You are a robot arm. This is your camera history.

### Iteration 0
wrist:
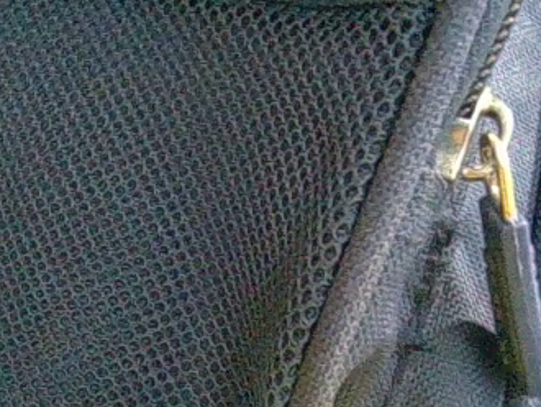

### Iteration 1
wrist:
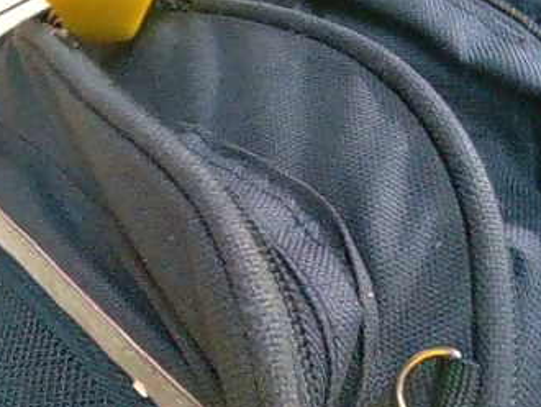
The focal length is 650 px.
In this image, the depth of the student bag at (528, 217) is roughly 13 centimetres.
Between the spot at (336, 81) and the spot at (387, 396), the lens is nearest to the spot at (387, 396).
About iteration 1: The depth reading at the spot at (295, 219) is 12 centimetres.
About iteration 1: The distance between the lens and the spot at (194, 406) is 11 centimetres.
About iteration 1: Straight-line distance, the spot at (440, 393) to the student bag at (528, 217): 4 centimetres.
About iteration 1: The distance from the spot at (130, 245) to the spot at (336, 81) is 5 centimetres.
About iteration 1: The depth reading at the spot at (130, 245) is 13 centimetres.
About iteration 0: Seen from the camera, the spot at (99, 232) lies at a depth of 10 centimetres.
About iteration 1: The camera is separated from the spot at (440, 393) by 10 centimetres.
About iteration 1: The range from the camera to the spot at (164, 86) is 16 centimetres.
